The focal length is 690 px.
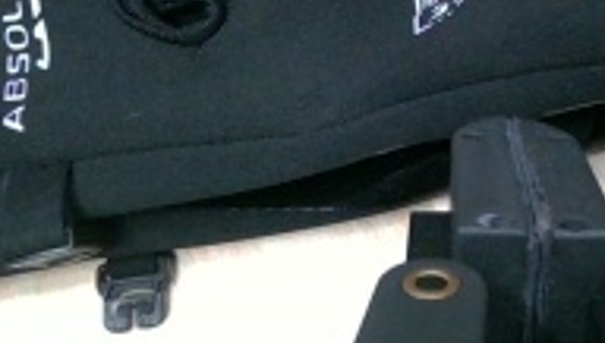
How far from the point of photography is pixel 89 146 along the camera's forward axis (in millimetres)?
140

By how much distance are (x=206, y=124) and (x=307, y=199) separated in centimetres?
2.4

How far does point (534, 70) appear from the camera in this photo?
115 mm

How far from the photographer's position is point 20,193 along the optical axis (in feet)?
0.46

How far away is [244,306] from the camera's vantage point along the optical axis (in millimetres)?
137

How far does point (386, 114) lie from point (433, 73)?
12mm

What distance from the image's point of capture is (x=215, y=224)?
14.1 cm

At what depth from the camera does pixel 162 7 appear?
15.0 cm

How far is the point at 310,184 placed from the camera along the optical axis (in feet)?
0.46

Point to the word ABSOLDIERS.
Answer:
(11,7)

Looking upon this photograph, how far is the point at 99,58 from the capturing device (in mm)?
147

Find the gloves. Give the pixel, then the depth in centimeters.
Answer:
(373, 14), 13.4 centimeters

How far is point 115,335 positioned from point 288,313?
3.3 centimetres

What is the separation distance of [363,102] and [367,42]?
0.01m

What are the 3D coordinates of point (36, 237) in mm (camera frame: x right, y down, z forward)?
(-46, 11, 136)

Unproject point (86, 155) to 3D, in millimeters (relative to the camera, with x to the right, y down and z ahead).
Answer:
(-40, -3, 140)
